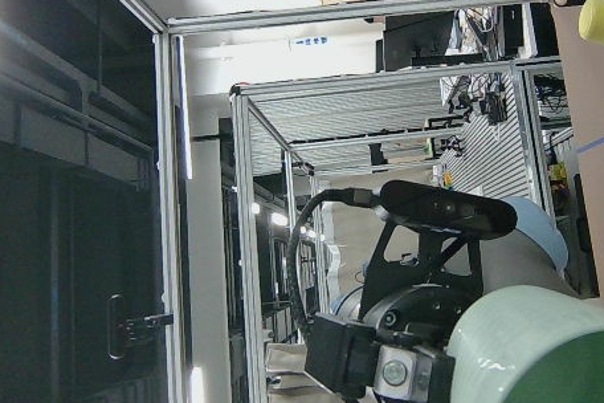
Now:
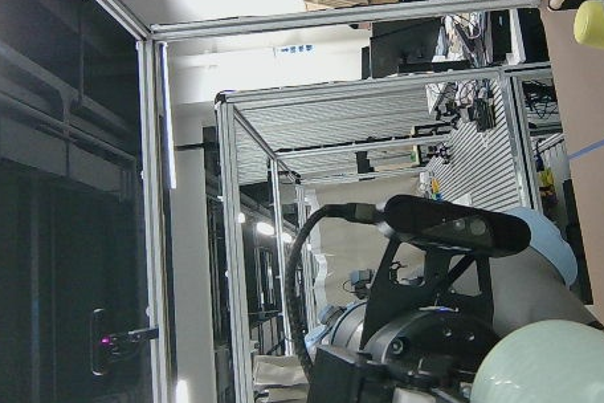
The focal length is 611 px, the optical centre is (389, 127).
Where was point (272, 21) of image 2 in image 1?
[287, 15]
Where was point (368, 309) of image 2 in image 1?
[366, 287]
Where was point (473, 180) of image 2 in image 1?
[485, 173]
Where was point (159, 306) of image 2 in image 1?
[174, 293]
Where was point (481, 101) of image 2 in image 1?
[493, 94]
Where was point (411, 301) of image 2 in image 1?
[405, 279]
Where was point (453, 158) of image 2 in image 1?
[465, 151]
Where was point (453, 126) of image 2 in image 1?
[466, 119]
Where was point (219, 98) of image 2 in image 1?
[233, 90]
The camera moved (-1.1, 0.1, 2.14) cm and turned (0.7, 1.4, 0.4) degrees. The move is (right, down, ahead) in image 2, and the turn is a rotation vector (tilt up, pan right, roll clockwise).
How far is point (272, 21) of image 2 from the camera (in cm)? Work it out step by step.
In image 1: (287, 15)
Lens distortion: small
Without the rotation = (287, 15) rotated by (-0.7, -1.4, -0.4) degrees = (271, 23)
Disparity in y = 23 - 21 = 2 px, too small to triangulate
Depth ≈ 142.2 cm
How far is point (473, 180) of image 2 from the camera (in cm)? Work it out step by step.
In image 1: (485, 173)
Lens distortion: small
Without the rotation = (485, 173) rotated by (-0.7, -1.4, -0.4) degrees = (470, 180)
Disparity in x = 470 - 473 = -3 px, too small to triangulate
Depth ≈ 270.0 cm
